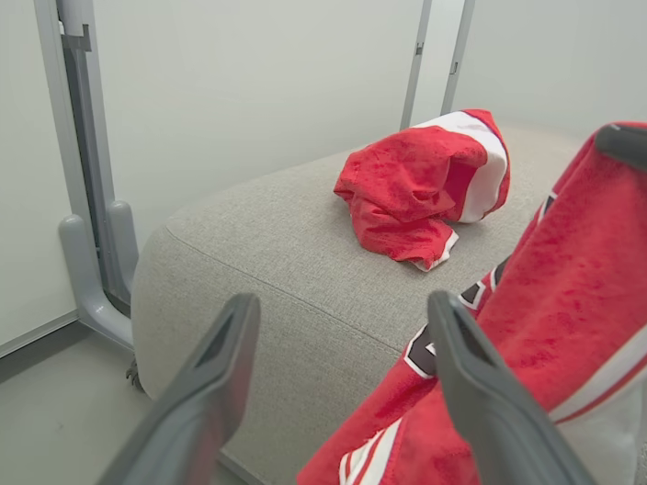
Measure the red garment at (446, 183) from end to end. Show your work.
Physical span ~ 15.3 cm
Opposite edges: (355, 229), (506, 153)
Span in pixels = sqrt((506 - 355)**2 + (229 - 153)**2) = 169 px
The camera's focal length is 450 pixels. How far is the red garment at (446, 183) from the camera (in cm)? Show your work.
Distance from the camera = focal length * physical span / span in pixels = 450 * 15.3 / 169 = 40.7 cm
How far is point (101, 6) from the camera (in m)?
0.584
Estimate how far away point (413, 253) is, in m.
0.394
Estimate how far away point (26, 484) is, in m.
0.545
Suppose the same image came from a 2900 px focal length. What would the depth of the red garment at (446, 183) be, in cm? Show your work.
Distance from the camera = focal length * physical span / span in pixels = 2900 * 15.3 / 169 = 262.5 cm
